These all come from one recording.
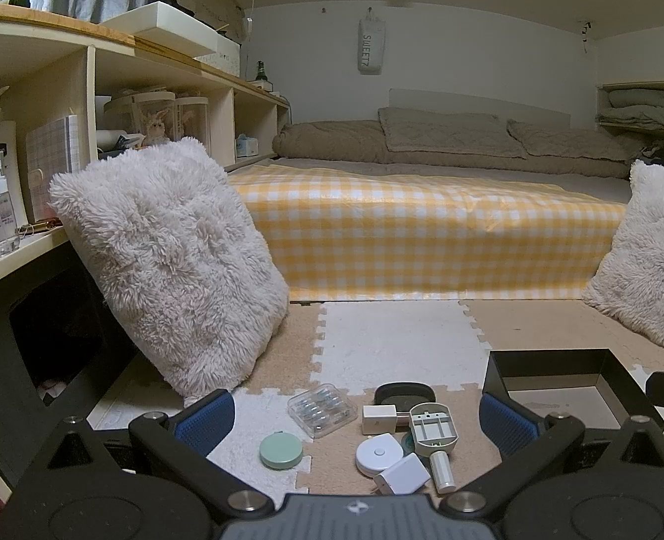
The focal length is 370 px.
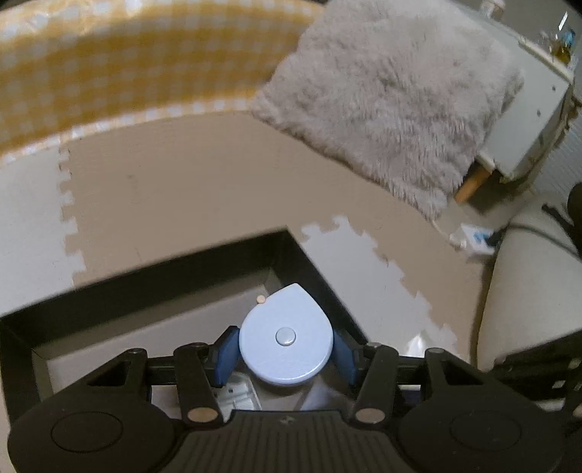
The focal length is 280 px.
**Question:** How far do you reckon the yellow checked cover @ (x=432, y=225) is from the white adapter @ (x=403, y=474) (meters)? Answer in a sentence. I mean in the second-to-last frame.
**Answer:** The yellow checked cover @ (x=432, y=225) and the white adapter @ (x=403, y=474) are 0.477 m apart.

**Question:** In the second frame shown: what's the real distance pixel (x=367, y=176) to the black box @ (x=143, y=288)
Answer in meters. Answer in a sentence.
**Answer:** The real-world distance between pixel (x=367, y=176) and the black box @ (x=143, y=288) is approximately 0.354 m.

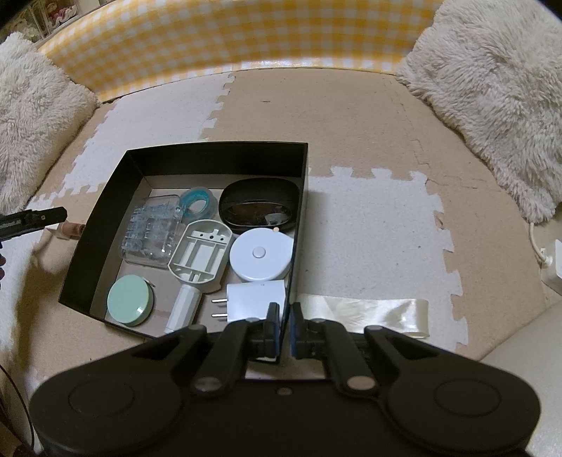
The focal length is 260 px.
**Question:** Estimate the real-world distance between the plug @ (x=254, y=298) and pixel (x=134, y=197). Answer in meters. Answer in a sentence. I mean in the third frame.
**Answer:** Taking depth into account, the plug @ (x=254, y=298) and pixel (x=134, y=197) are 0.190 m apart.

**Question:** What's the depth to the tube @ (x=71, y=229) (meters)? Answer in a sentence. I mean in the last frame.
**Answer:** In camera coordinates, the tube @ (x=71, y=229) has a depth of 0.259 m.

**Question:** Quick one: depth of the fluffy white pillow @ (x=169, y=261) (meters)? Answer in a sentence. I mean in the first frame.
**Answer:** Looking through the camera, the fluffy white pillow @ (x=169, y=261) is about 0.435 m away.

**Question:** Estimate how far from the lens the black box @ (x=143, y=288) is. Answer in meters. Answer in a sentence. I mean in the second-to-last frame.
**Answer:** As far as I can tell, the black box @ (x=143, y=288) is 0.153 m from the camera.

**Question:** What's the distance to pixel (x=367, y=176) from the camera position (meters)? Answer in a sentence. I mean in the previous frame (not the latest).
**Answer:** As far as I can tell, pixel (x=367, y=176) is 0.414 m from the camera.

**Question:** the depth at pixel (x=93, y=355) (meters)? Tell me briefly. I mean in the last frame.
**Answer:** The z-distance from the camera to pixel (x=93, y=355) is 0.202 m.

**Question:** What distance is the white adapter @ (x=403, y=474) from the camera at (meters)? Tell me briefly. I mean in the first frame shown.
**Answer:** The depth of the white adapter @ (x=403, y=474) is 0.322 m.

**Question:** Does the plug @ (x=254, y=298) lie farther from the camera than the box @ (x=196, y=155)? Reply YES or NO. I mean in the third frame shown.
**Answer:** NO.

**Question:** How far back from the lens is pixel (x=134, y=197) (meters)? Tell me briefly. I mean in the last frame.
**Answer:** Pixel (x=134, y=197) is at a depth of 0.263 m.

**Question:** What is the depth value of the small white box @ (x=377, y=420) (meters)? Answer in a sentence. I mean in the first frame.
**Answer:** The small white box @ (x=377, y=420) appears at a camera distance of 0.408 m.

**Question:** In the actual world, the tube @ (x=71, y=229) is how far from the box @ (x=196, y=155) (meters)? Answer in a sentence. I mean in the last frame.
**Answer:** Measured in 3D, the distance from the tube @ (x=71, y=229) to the box @ (x=196, y=155) is 0.207 m.

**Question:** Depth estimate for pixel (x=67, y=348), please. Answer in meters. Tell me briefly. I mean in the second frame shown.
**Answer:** Looking through the camera, pixel (x=67, y=348) is about 0.138 m away.

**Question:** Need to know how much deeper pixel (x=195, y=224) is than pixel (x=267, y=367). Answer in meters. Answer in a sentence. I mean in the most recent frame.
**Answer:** The camera's distance to pixel (x=195, y=224) is greater than its distance to pixel (x=267, y=367) by 0.047 m.

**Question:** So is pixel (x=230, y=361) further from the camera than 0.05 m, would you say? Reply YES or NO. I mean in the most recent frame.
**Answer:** YES.

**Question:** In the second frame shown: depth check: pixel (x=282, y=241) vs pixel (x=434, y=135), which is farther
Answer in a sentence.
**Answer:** Of pixel (x=282, y=241) and pixel (x=434, y=135), the more remote from the camera is pixel (x=434, y=135).

